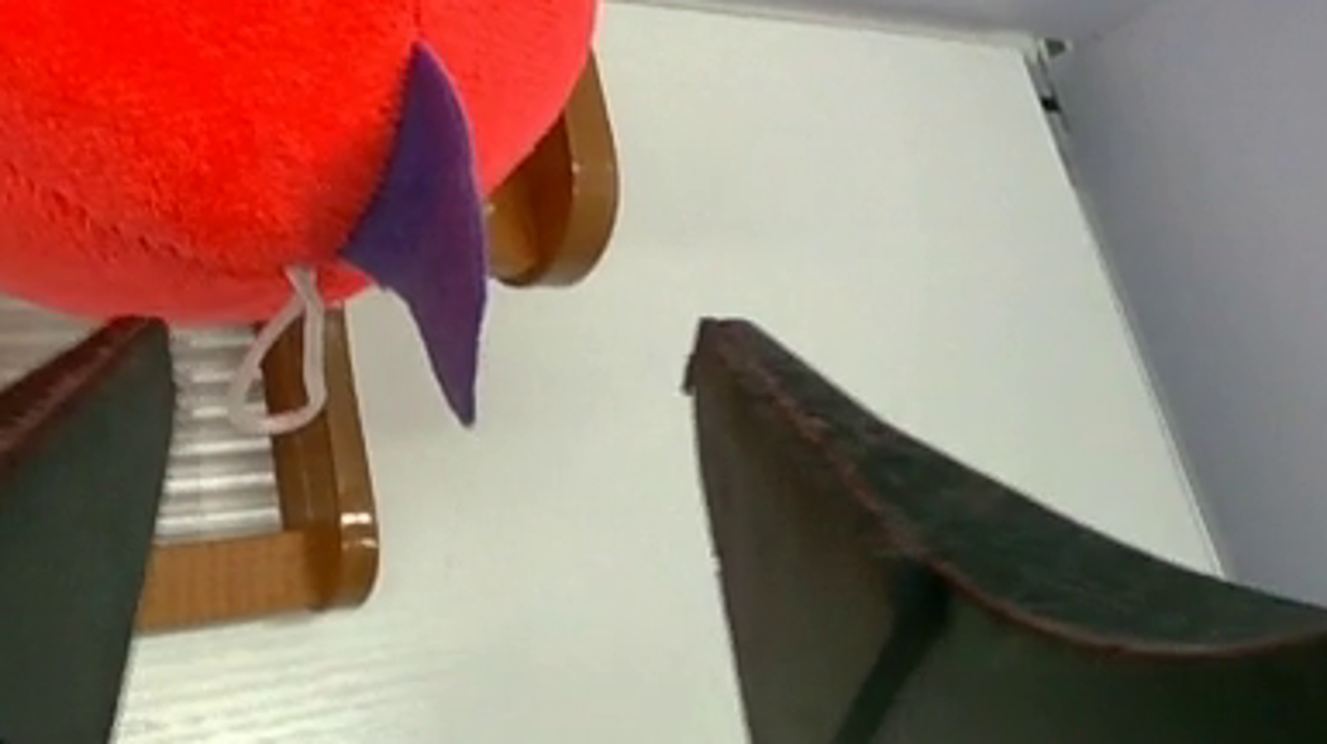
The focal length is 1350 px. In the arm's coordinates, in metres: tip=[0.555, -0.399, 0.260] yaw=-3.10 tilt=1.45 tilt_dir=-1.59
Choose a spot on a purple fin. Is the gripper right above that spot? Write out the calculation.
Purple fin: pixel (418, 242)
Going straight down, the gripper lands at: (432, 342)
Offset right in the picture ≈ -0.006 m
Offset up in the picture ≈ 0.007 m
Picture right, in the arm's axes = (cos(yaw), sin(yaw)) = (cos(-3.10), sin(-3.10)) = (-0.999, -0.042)
Picture up, in the arm's axes = (-sin(yaw), cos(yaw)) = (0.042, -0.999)
Move = offset right × picture right + offset up × picture up = -0.006 × (-0.999, -0.042) + 0.007 × (0.042, -0.999) = (0.006, -0.007) m
Target = tip + move = (0.555, -0.399) + (0.006, -0.007) = (0.561, -0.406) m
Length of the move = √(0.006² + (-0.007)²) = 0.009 m
Lined up (within 0.02 m)? 0.009 < 0.02, so yes
